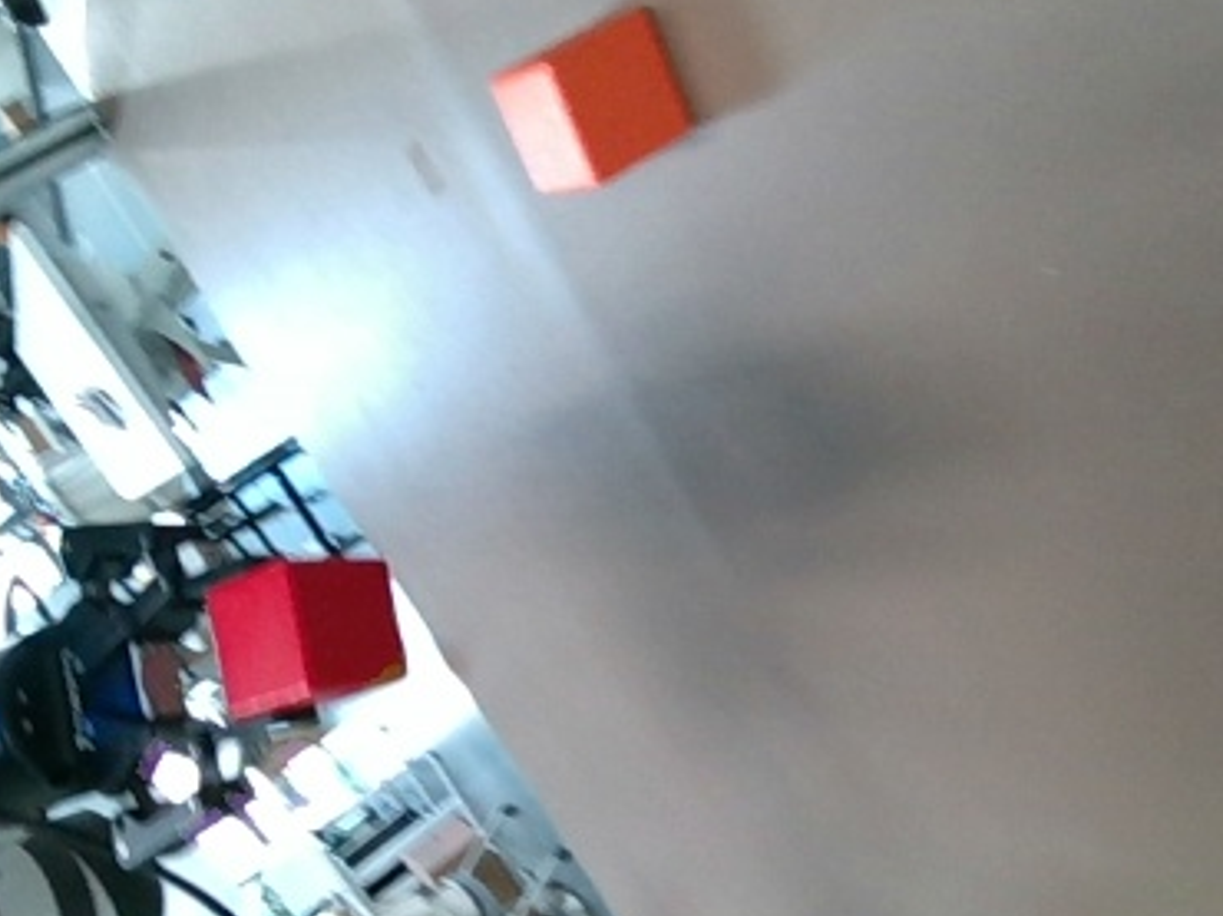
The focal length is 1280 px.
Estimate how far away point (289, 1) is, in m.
0.71
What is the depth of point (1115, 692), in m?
0.50
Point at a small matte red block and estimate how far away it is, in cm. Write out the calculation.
Pixel: (596, 100)
Opposite edges: (518, 144), (672, 69)
Apparent size = sqrt((672 - 518)^2 + (144 - 69)^2) = 171 px
Actual size: about 6.4 cm
Distance = focal length * actual size / apparent size = 1280 * 6.4 / 171 = 47.9 cm
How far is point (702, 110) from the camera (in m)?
0.48
